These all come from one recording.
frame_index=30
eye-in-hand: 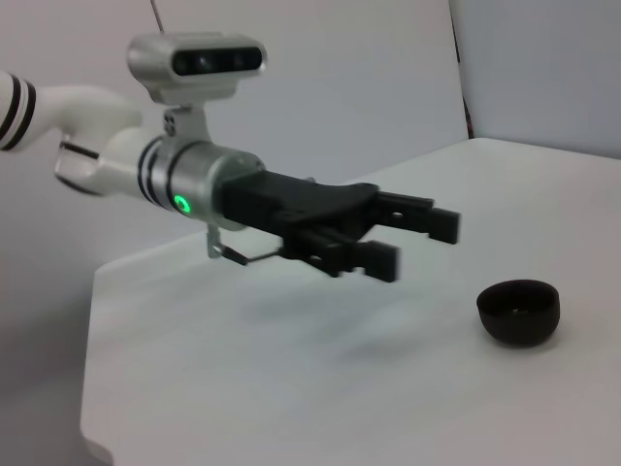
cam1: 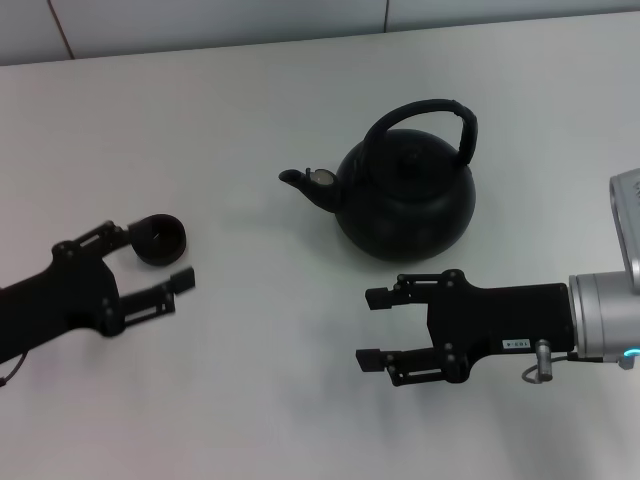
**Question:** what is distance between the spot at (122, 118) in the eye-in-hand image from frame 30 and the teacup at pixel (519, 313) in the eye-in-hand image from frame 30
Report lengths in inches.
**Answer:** Looks like 13.3 in.

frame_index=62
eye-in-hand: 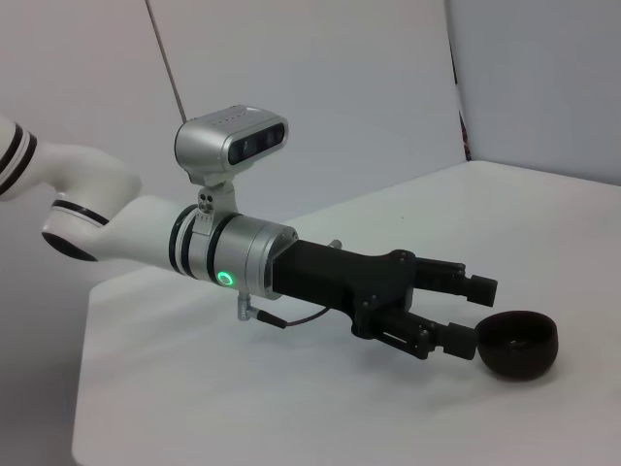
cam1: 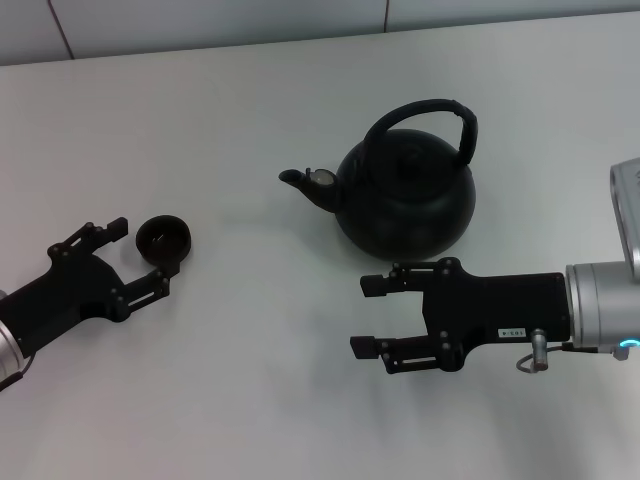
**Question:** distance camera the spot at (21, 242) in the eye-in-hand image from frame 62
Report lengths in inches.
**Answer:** Its depth is about 28.3 in.

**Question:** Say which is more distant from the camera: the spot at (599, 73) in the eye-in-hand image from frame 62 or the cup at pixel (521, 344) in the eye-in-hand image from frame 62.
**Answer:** The spot at (599, 73) in the eye-in-hand image from frame 62 is farther.

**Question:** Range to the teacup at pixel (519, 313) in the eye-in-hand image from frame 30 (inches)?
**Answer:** Approximately 16.1 in.

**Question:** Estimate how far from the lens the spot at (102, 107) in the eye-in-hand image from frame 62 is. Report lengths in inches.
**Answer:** The spot at (102, 107) in the eye-in-hand image from frame 62 sits about 28.0 in away.

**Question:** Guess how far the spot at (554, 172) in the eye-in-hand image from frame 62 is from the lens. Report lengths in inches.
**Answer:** It's about 30.2 in away.

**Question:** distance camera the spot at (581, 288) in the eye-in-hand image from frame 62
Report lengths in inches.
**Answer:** I'd estimate 18.8 in.

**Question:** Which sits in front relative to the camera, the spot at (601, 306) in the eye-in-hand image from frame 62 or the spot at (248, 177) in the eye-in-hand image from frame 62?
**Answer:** Should be the spot at (601, 306) in the eye-in-hand image from frame 62.

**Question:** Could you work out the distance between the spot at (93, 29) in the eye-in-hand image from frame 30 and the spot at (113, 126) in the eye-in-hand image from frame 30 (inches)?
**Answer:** I'd say 10.9 in.

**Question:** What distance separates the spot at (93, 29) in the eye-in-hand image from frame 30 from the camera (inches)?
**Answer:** Estimated at 27.0 in.

